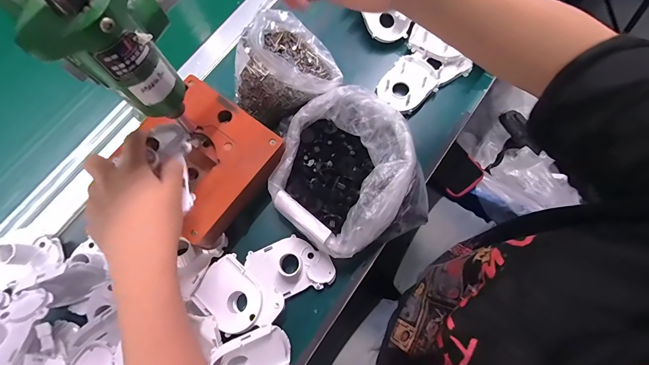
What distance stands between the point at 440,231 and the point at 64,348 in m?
0.51

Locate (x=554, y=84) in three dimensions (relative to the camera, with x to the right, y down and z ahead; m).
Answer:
(0.207, -0.088, 0.287)

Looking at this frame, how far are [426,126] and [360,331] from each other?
34.9cm

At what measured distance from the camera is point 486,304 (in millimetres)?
267

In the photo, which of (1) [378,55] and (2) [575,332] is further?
(1) [378,55]

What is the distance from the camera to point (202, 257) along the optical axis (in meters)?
0.38

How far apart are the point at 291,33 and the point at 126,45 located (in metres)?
0.24

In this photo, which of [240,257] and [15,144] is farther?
[15,144]

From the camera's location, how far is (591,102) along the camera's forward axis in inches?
10.48

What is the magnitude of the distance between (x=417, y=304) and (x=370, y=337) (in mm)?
138

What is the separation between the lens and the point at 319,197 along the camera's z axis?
1.301 ft

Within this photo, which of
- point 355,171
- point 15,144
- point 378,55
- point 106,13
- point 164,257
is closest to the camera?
point 106,13

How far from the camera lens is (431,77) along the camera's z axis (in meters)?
0.44

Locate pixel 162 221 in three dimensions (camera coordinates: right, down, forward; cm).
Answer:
(-13.9, 3.3, 27.4)

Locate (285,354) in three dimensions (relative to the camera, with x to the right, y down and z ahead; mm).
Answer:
(-44, 192, 357)

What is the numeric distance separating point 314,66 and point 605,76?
29.2 centimetres

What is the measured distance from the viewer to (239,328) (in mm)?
351

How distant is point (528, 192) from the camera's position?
0.61m

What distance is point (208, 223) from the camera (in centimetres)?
35.7

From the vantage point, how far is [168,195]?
0.933 feet

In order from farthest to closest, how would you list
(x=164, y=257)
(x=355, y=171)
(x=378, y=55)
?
(x=378, y=55)
(x=355, y=171)
(x=164, y=257)

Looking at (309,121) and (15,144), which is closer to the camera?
(309,121)

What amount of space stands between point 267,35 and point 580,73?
0.33 meters
